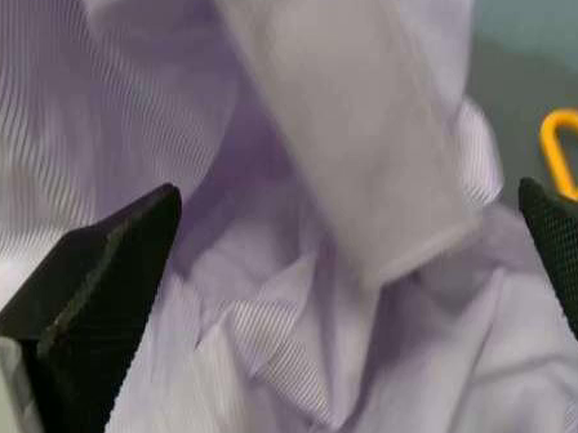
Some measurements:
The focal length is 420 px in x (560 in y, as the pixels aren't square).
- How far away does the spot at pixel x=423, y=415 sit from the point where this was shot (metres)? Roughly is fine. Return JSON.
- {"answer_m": 0.22}
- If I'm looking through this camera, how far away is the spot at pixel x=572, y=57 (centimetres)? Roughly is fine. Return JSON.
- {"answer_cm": 46}
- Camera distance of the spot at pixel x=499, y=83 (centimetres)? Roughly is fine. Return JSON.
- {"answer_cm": 44}
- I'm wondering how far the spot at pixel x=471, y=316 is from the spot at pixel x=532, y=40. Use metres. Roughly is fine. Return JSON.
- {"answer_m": 0.37}
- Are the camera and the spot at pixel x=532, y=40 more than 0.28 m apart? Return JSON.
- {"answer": true}
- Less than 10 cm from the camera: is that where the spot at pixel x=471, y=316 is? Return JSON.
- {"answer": false}
